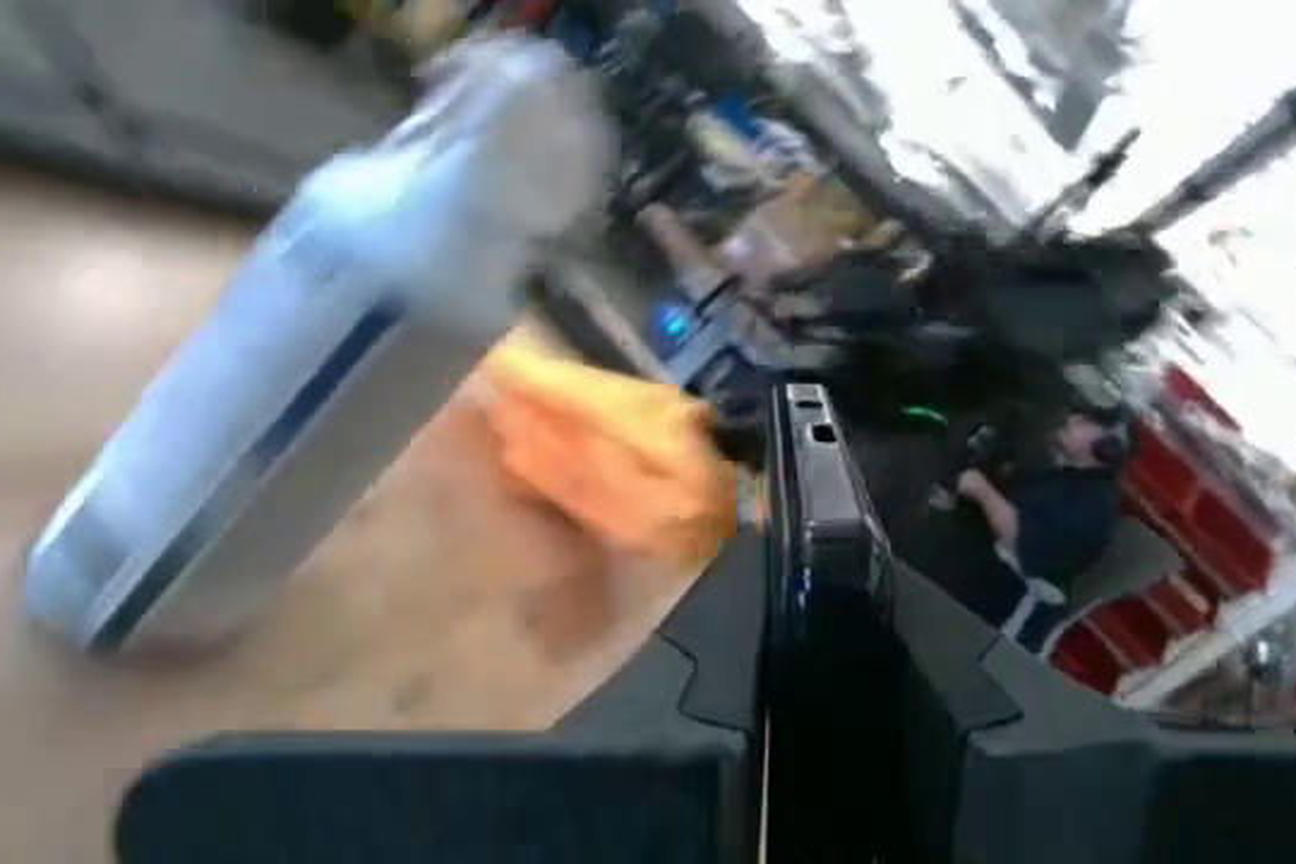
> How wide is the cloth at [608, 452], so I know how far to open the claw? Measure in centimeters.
Approx. 10.0 centimeters.
